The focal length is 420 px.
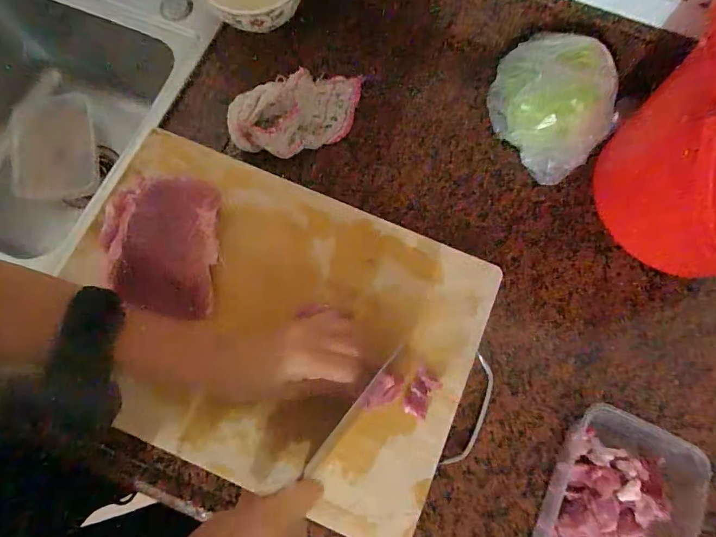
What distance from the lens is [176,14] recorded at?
519 mm

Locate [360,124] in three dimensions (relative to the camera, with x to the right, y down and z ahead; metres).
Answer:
(0.003, -0.164, 0.484)

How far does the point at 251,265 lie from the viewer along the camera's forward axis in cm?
42.1

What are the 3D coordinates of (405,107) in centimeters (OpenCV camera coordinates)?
(5.5, -18.7, 49.4)

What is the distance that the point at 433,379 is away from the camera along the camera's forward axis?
1.286 ft

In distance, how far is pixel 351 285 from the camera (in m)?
0.420

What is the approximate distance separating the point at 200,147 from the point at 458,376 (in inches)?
13.70

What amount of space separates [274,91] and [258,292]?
0.672 ft

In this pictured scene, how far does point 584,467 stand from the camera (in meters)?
0.382

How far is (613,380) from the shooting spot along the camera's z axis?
41.4cm

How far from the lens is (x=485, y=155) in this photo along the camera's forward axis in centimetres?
47.6

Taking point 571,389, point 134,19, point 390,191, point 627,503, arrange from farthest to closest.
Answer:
point 134,19 → point 390,191 → point 571,389 → point 627,503

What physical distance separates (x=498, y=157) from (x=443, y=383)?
0.841 ft

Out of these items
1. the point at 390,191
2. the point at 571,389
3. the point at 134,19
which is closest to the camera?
the point at 571,389

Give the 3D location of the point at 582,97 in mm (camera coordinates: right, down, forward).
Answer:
(217, -165, 411)

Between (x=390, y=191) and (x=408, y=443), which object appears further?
(x=390, y=191)

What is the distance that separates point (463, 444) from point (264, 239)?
10.80 inches

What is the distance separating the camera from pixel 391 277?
42.2 centimetres

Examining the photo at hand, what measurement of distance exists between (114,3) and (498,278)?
57.1 centimetres

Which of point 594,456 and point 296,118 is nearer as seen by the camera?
point 594,456

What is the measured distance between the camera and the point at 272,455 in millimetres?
380

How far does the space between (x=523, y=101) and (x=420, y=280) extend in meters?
0.204
